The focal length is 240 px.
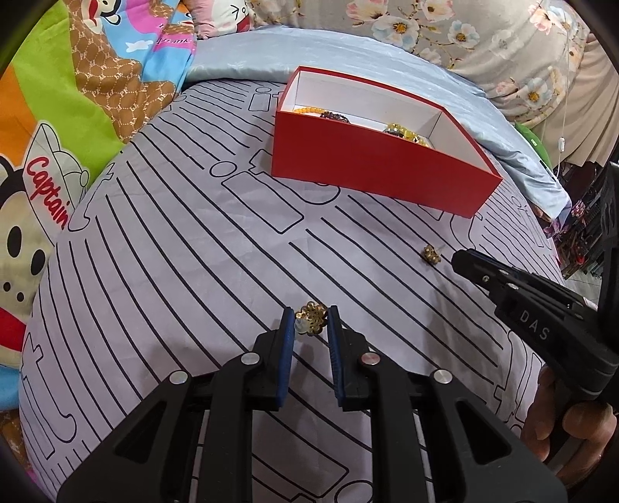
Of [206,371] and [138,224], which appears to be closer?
[206,371]

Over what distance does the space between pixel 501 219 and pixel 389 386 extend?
0.314m

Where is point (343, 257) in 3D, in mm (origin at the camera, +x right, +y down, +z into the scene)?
(25, 5, 175)

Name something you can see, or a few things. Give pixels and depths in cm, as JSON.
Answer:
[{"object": "grey striped cloth", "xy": [174, 271], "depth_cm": 14.6}]

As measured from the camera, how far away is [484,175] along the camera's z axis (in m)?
0.177

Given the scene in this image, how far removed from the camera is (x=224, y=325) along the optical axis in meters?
0.134

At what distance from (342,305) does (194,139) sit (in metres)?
0.234

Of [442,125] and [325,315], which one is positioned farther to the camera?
[442,125]

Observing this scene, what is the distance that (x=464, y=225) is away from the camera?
0.733 ft

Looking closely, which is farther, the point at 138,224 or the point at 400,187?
the point at 400,187

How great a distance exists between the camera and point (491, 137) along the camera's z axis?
38.8cm

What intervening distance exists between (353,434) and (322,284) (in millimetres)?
102

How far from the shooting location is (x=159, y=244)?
0.153m

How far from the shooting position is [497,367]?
0.455 ft

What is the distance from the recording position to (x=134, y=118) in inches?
10.86

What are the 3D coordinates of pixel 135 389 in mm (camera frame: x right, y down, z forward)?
(-107, 85, 98)

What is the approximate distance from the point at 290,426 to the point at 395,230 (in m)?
0.171

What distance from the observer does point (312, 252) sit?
0.173 m
